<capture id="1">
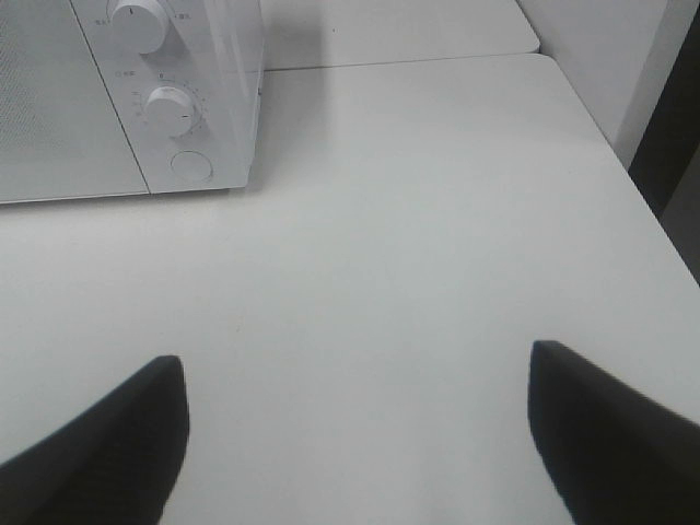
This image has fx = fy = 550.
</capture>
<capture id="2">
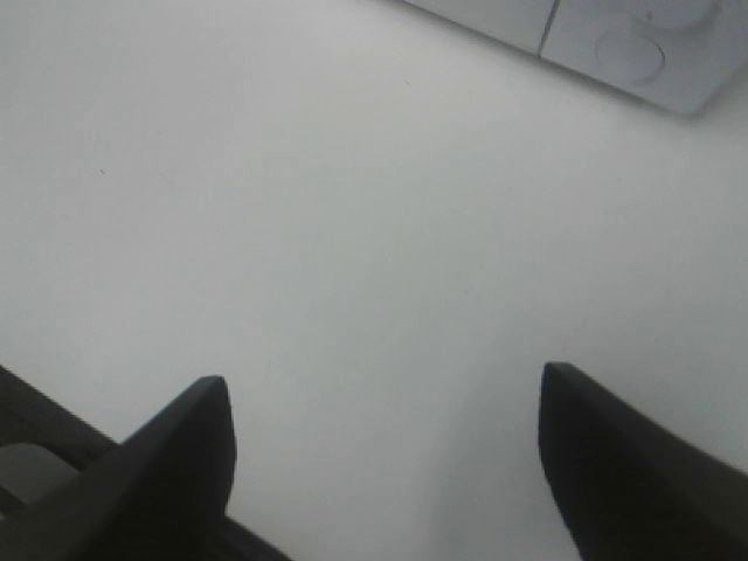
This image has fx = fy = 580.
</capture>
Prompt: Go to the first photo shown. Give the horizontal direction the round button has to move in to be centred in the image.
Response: right

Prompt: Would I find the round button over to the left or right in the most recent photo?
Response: right

